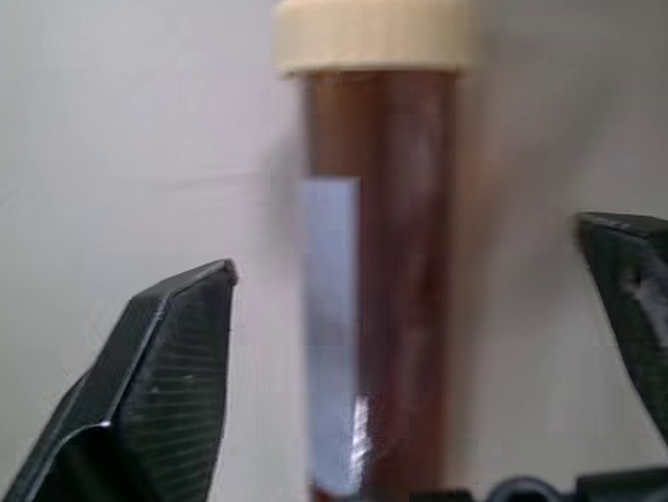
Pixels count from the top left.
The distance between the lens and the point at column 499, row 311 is 10.3 cm.
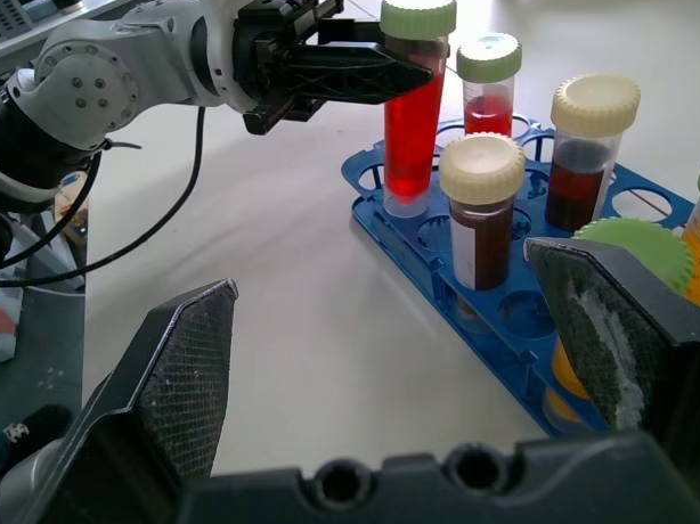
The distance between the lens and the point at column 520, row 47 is 22.7 cm.
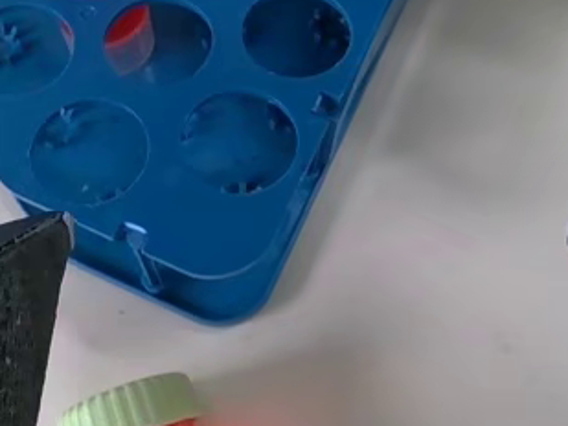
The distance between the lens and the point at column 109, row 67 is 17.5 cm.
